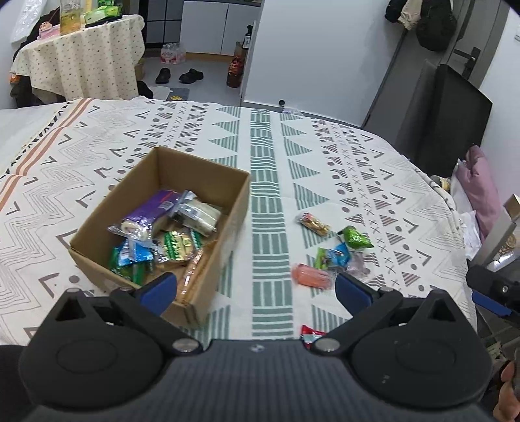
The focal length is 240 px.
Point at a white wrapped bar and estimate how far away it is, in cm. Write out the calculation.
Position in the image: (198, 213)
Edge pixels: (178, 205), (216, 225)
Span in pixels = √((216 - 178)² + (225 - 205)²) = 43 px
True span ≈ 6.1 cm
Depth = focal length · true span / span in pixels = 240 · 6.1 / 43 = 34.0 cm
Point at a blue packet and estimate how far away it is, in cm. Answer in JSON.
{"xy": [133, 255], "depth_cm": 26.6}
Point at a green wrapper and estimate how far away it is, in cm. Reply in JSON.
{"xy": [356, 239], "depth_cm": 37.1}
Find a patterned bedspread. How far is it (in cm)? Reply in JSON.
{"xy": [266, 169], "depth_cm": 49.8}
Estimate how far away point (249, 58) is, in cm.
137.8
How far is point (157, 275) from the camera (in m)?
0.294
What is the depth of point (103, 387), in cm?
3.7
